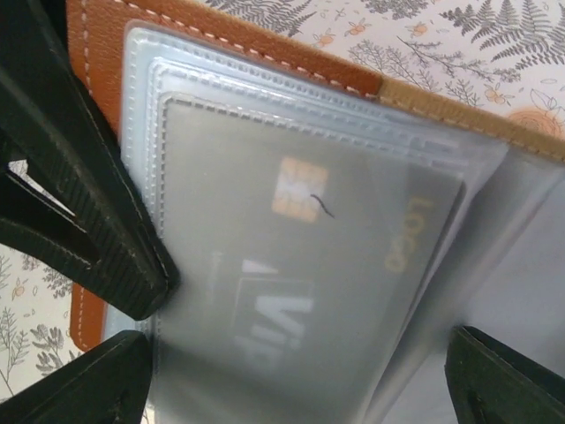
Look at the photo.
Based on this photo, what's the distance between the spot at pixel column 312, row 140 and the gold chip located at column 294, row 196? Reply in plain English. Around 10mm, point to point.
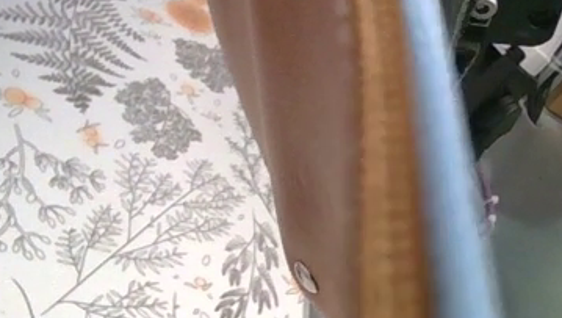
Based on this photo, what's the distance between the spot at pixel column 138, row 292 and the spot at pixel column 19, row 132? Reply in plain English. Around 112mm, point to point.
